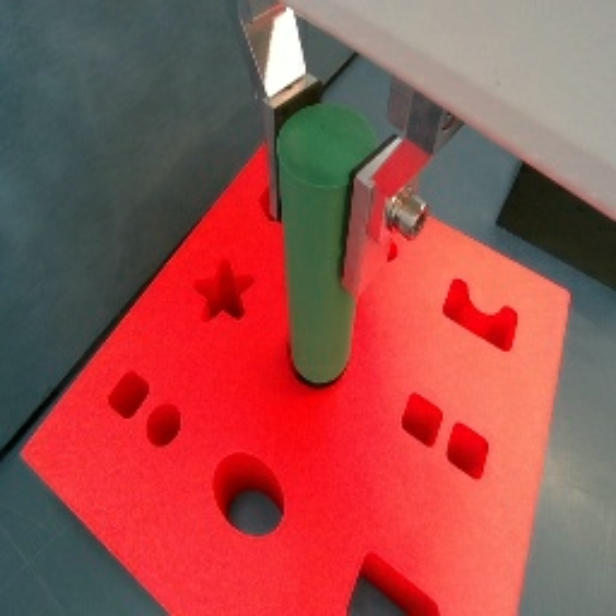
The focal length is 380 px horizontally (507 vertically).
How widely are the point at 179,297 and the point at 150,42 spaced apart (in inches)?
6.70

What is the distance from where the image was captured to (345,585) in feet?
0.538

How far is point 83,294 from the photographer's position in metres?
0.263

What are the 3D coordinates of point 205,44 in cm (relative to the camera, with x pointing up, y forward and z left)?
(17.2, 32.3, 8.2)

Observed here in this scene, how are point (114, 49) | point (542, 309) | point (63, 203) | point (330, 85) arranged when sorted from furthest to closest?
1. point (330, 85)
2. point (114, 49)
3. point (63, 203)
4. point (542, 309)

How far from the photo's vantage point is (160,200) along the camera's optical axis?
29.8 cm

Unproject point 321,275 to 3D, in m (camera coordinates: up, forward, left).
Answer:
(0.010, 0.142, -0.008)

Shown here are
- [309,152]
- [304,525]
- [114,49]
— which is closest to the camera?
[309,152]

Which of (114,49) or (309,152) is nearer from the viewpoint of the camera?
(309,152)

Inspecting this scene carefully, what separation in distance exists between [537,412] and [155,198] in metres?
0.280

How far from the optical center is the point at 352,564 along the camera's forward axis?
16.8 centimetres

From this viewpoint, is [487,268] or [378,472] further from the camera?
[487,268]

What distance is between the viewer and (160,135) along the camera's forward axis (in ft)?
0.977

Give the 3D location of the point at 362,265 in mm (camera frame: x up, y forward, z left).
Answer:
(11, 128, -21)

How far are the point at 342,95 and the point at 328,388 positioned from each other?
29.8 centimetres

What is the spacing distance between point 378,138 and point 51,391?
32.6 centimetres

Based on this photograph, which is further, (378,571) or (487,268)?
(487,268)

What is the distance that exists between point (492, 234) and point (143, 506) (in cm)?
30.7

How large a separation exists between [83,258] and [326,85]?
290mm

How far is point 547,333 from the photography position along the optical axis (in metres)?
0.222

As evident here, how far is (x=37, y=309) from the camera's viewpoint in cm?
24.6

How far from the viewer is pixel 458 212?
336mm

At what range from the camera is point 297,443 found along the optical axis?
19.2cm
